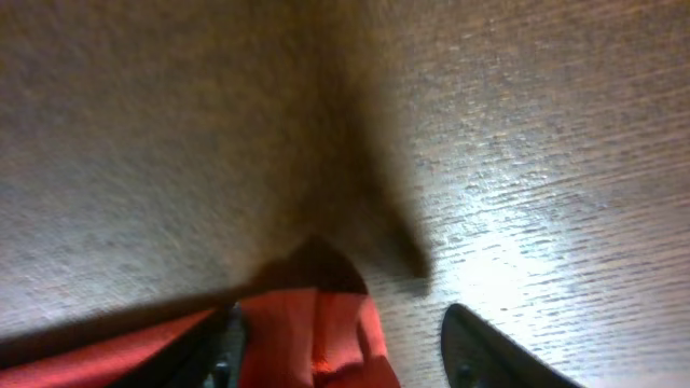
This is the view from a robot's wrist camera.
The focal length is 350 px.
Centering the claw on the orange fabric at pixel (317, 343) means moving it 0.6 centimetres to the left and 0.3 centimetres down.
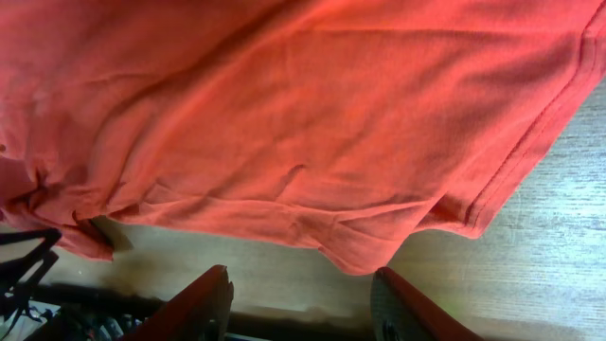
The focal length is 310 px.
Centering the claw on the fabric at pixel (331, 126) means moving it 2.0 centimetres to the right and 1.1 centimetres up.
